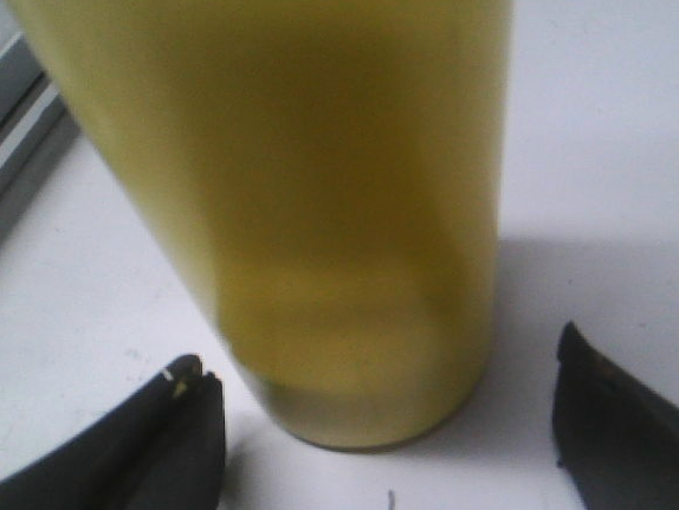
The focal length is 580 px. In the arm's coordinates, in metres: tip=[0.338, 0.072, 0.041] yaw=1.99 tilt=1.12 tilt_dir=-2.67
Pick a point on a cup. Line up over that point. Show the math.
Cup: pixel (296, 118)
Where the gripper would land: (387, 395)
Error right in the picture ≈ -0.003 m
Error up in the picture ≈ -0.004 m
Picture right, in the arm's axes = (cos(yaw), sin(yaw)) = (cos(1.99), sin(1.99)) = (-0.407, 0.913)
Picture up, in the arm's axes = (-sin(yaw), cos(yaw)) = (-0.913, -0.407)
Move = error right × picture right + error up × picture up = -0.003 × (-0.407, 0.913) + (-0.004) × (-0.913, -0.407) = (0.005, -0.001) m
Goal = tip + move = (0.338, 0.072) + (0.005, -0.001) = (0.343, 0.071) m
Distance to move = √(0.005² + (-0.001)²) = 0.005 m
Lined up already (within 0.02 m)? 0.005 < 0.02, so yes
